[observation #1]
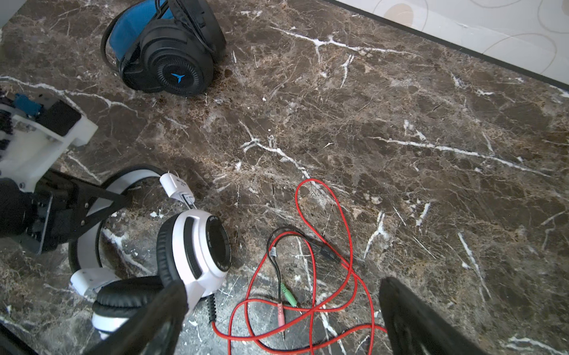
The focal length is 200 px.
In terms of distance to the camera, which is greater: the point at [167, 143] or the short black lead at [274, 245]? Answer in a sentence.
For the point at [167, 143] versus the short black lead at [274, 245], the deeper object is the point at [167, 143].
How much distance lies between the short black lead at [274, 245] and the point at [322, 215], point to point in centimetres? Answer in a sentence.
From the short black lead at [274, 245] to the point at [322, 215] it is 8.5 cm.
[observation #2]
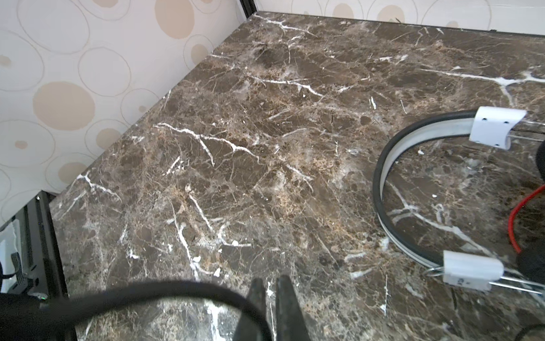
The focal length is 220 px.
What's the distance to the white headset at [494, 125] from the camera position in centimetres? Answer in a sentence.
The image puts the white headset at [494, 125] at a depth of 22.2 cm.
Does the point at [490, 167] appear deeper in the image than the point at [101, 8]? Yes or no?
No.
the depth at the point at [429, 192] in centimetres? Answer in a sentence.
Along the camera's viewing axis, the point at [429, 192] is 25.6 cm out.
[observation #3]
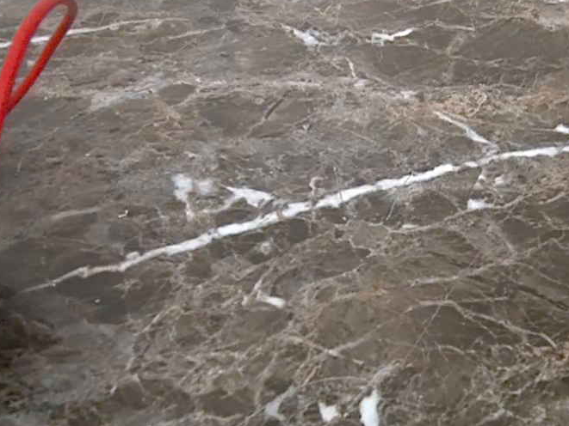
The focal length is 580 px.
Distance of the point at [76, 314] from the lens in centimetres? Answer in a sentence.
The distance between the lens and the point at [76, 314] is 22.7 cm.
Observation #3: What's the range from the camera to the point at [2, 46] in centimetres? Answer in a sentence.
The point at [2, 46] has a depth from the camera of 35.8 cm.
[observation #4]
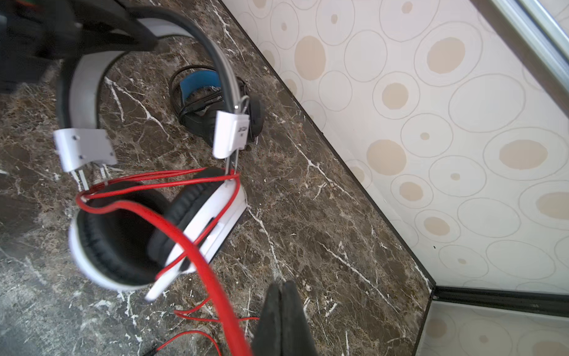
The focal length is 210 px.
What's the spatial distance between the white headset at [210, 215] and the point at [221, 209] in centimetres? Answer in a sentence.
The distance separating the white headset at [210, 215] and the point at [221, 209] is roughly 1.0 cm.
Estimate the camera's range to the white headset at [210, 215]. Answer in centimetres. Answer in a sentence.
The camera is separated from the white headset at [210, 215] by 17.2 cm.
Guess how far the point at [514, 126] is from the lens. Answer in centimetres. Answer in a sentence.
In camera coordinates, the point at [514, 126] has a depth of 37.8 cm.
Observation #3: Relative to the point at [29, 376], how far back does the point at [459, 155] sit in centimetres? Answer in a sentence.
Relative to the point at [29, 376], the point at [459, 155] is further back by 5.1 cm.
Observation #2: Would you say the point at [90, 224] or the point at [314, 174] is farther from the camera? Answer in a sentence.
Comparing how far the point at [90, 224] and the point at [314, 174] are from the camera, the farther is the point at [90, 224].
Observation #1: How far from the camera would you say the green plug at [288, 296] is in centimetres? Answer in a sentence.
The estimated depth of the green plug at [288, 296] from the camera is 27.4 cm.
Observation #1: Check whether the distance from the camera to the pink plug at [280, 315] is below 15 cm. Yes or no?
No.
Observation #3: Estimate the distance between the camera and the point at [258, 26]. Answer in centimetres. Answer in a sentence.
Judging by eye, the point at [258, 26] is 35.6 cm from the camera.
